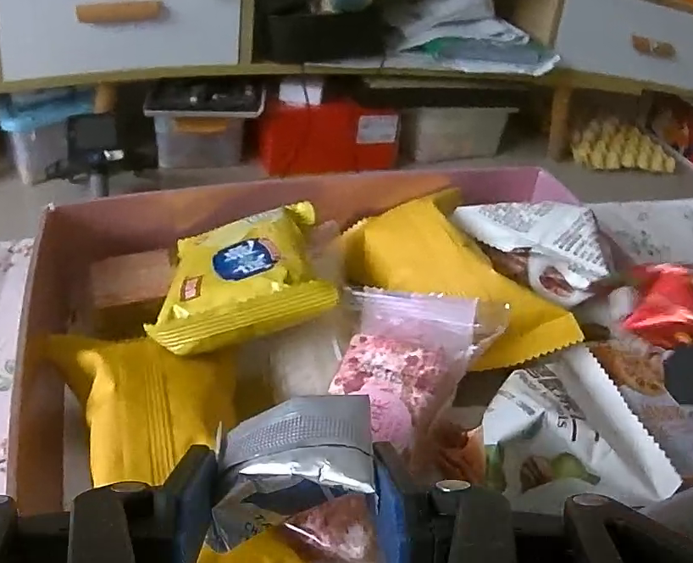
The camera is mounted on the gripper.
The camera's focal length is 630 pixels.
the pink box at (41, 265) observed depth (centimetres): 22.3
distance from camera to the spot at pixel (130, 308) (centimetres): 24.1
real distance the spot at pixel (341, 299) to the pink box at (41, 265) (centimetres): 11.7
estimated 3D distance, the crumpled silver packet at (295, 452) to the pink zip bag at (392, 367) (centimetres): 6.4
the red pack at (684, 303) distance from lens (centimetres): 17.6
depth of the crumpled silver packet at (295, 452) (centimetres): 13.2
the spot at pixel (527, 124) ↔ the red pack at (684, 303) distance (centimetres): 121.6
